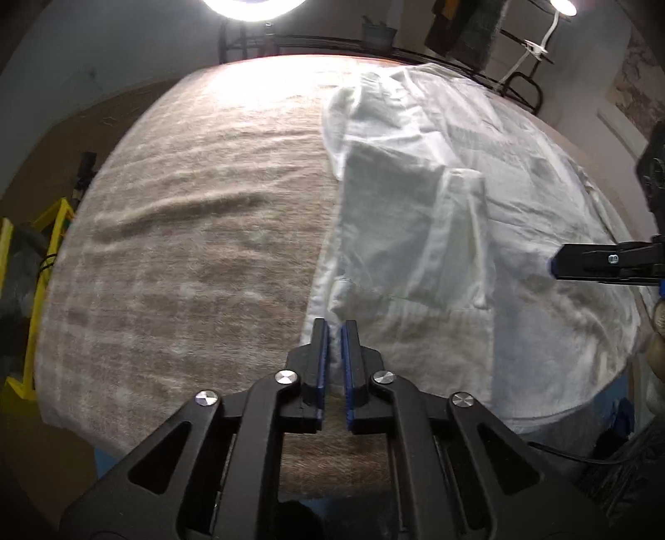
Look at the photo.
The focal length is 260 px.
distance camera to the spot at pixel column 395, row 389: 7.0 centimeters
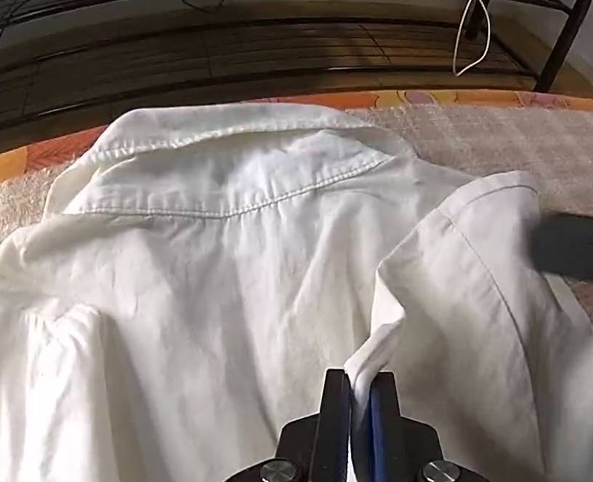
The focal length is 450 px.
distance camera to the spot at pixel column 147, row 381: 13.3 centimeters
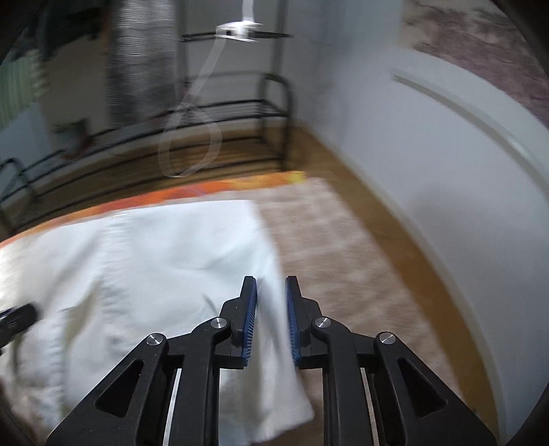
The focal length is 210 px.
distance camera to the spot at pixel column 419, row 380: 4.2 centimeters
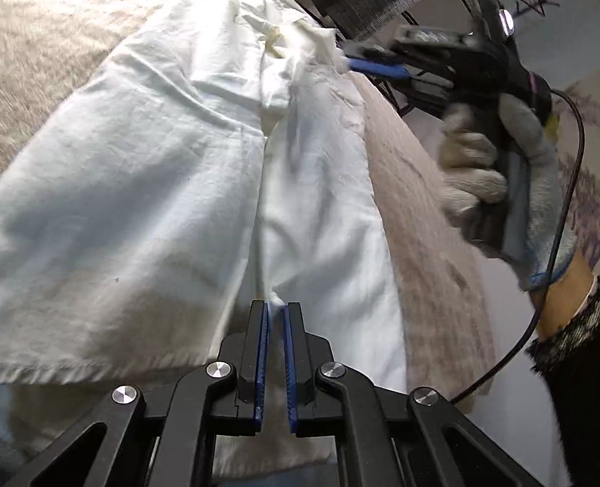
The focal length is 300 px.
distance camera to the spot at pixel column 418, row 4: 108.3 centimeters
